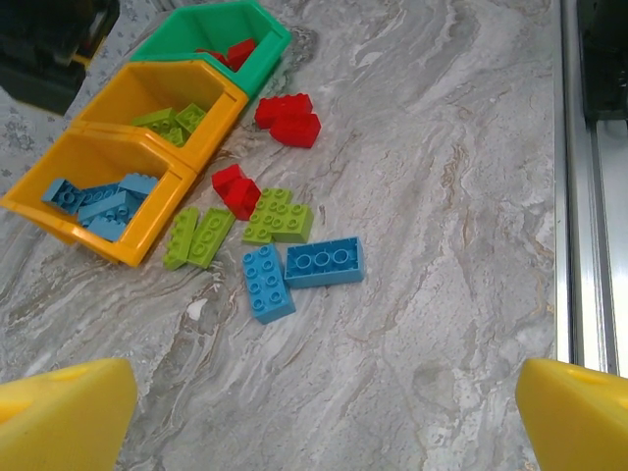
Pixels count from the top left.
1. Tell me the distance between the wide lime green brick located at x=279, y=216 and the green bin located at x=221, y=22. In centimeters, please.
34.3 centimeters
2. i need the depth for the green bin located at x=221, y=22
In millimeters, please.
534 millimeters
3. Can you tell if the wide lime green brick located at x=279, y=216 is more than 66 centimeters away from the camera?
No
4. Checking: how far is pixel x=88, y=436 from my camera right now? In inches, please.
3.0 inches
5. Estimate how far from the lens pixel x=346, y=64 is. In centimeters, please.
49.2 centimeters
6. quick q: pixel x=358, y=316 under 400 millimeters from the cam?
Yes
